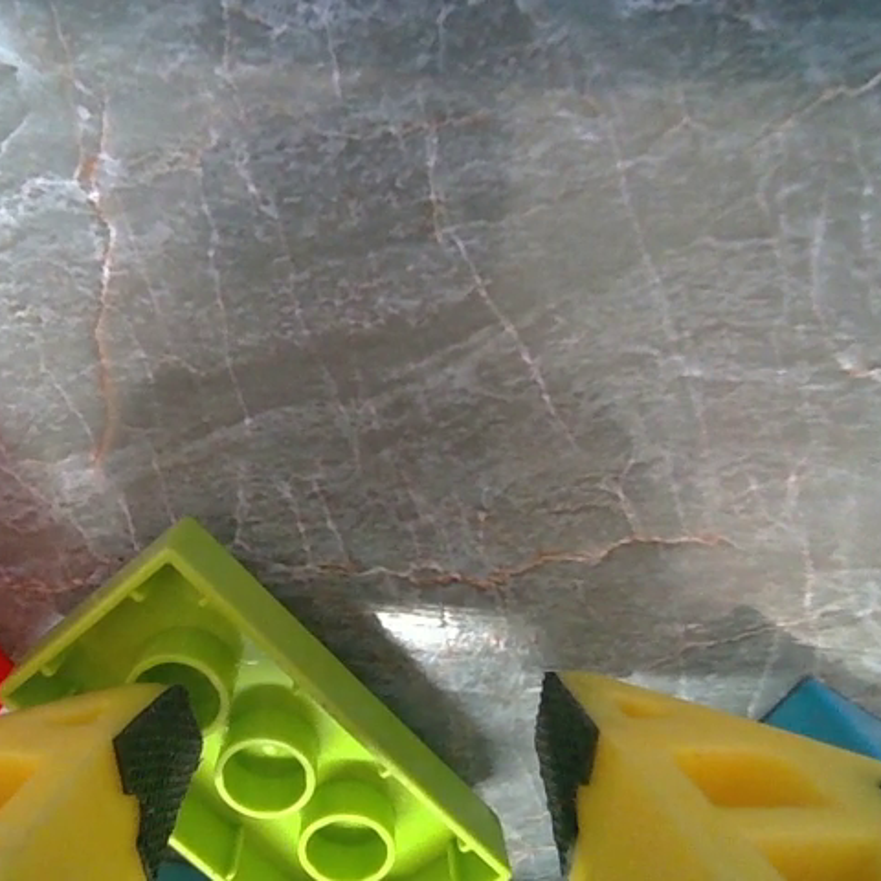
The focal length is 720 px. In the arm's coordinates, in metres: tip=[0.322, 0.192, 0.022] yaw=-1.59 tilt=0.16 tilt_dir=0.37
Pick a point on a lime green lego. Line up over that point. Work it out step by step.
Lime green lego: at (316, 788)
Where the gripper would land: (353, 704)
Error right in the picture ~ -0.006 m
Error up in the picture ~ -0.015 m
Picture right, in the arm's axes = (cos(yaw), sin(yaw)) = (cos(-1.59), sin(-1.59)) = (-0.019, -1.000)
Picture up, in the arm's axes = (-sin(yaw), cos(yaw)) = (1.000, -0.019)
Move = error right * picture right + error up * picture up = -0.006 * (-0.019, -1.000) + (-0.015) * (1.000, -0.019) = (-0.015, 0.006) m
Goal = tip + move = (0.322, 0.192) + (-0.015, 0.006) = (0.307, 0.198) m
Length of the move = sqrt((-0.015)**2 + 0.006**2) = 0.016 m
Lined up already (within 0.02 m)? 0.016 < 0.02, so yes
